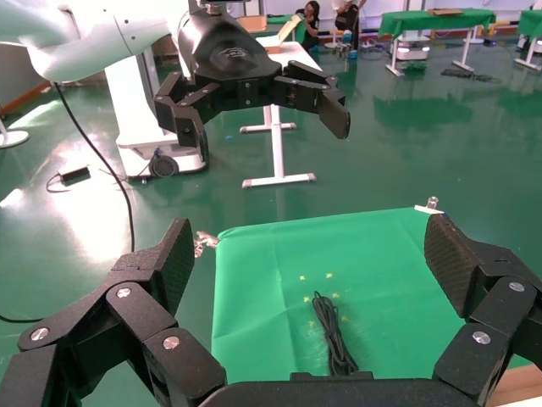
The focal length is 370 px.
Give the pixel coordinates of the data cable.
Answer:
(331, 335)

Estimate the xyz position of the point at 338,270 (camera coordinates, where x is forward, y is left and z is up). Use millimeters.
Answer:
(824, -152, -152)

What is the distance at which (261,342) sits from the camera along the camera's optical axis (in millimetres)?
675

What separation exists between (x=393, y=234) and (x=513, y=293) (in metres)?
0.869

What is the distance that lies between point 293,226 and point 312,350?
0.374 m

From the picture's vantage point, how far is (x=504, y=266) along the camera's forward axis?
0.107 m

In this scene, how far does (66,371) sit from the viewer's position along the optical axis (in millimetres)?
86

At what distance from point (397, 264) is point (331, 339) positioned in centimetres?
26.2

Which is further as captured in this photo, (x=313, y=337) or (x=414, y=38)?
(x=414, y=38)

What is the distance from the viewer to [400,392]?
65 millimetres

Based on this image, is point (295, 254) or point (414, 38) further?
point (414, 38)

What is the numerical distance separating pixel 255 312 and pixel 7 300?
1241 millimetres

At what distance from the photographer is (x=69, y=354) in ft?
0.291

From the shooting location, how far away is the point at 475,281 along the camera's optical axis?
0.362 feet

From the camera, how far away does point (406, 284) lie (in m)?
0.778

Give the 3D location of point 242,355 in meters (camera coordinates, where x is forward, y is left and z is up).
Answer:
(0.654, 0.050, -0.270)

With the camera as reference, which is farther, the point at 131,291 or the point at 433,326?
the point at 433,326

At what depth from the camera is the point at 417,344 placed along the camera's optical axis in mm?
656
